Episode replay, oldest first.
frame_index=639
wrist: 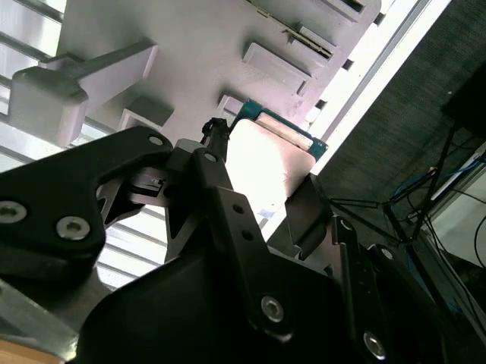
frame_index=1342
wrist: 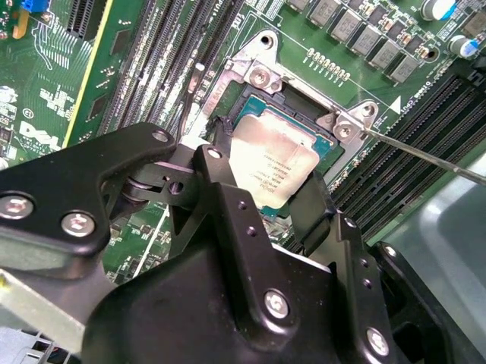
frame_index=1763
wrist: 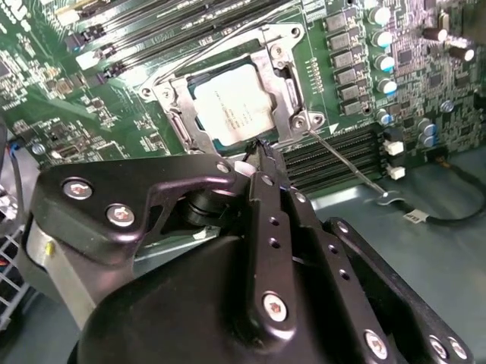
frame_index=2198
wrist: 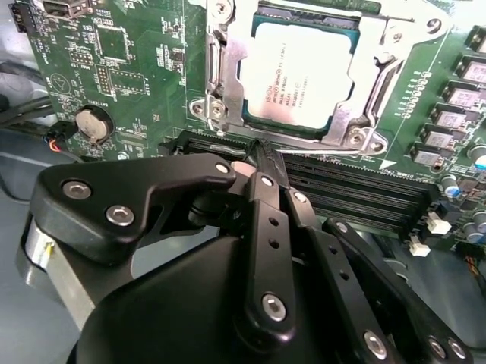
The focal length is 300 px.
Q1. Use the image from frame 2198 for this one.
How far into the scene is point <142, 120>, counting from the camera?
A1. 7.0 inches

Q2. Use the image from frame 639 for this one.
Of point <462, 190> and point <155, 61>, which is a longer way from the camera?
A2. Point <462, 190>

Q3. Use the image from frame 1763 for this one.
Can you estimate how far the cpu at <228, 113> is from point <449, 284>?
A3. 6.0 inches

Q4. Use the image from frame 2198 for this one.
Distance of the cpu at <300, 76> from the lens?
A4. 5.1 inches

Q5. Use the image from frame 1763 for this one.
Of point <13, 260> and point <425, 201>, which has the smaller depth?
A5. Point <425, 201>

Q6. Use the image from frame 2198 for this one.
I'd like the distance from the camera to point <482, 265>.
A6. 7.0 inches

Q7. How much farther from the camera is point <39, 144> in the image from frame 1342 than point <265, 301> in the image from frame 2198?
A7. 3.6 inches

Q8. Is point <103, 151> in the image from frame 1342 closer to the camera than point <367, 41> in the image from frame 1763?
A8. Yes

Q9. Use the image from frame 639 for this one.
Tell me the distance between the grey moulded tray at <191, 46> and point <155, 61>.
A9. 1.3 inches

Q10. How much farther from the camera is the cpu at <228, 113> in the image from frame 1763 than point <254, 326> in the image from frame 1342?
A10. 4.9 inches

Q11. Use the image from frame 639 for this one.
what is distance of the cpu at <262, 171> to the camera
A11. 5.8 inches

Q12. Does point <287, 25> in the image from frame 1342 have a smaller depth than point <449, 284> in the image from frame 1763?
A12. Yes

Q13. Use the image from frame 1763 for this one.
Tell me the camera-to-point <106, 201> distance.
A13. 2.9 inches

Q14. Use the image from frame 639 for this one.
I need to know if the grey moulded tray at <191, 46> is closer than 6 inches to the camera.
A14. No

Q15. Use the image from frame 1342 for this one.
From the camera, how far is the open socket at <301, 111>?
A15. 5.5 inches

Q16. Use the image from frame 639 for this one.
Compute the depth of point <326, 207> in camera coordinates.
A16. 5.3 inches

